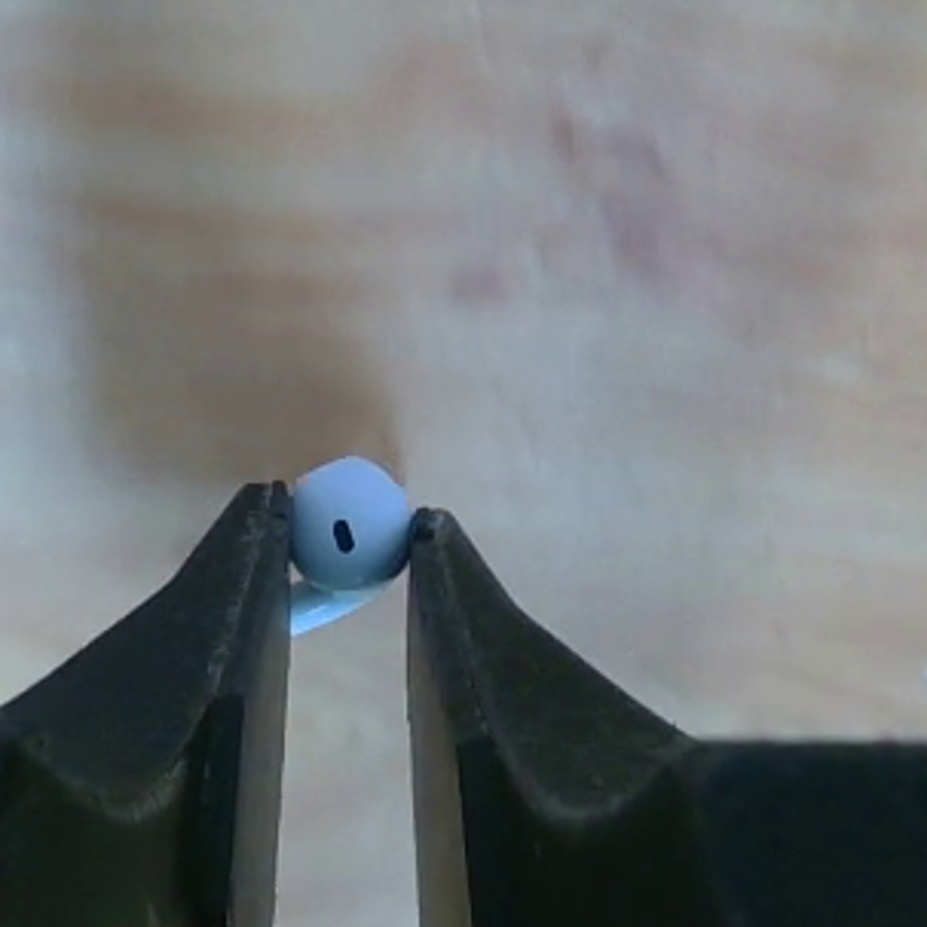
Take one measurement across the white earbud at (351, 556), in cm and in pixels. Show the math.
Real size ≈ 1.9 cm
Opposite edges: (351, 457), (351, 610)
Apparent size = 610 − 457 = 153 px
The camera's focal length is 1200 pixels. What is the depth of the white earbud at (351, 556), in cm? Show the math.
Distance from the camera = focal length × real size / apparent size = 1200 × 1.9 / 153 = 14.9 cm
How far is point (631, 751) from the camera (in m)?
0.073
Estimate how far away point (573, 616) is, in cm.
17.3
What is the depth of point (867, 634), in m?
0.182
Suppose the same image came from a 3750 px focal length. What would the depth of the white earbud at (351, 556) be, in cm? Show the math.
Distance from the camera = focal length × real size / apparent size = 3750 × 1.9 / 153 = 46.6 cm
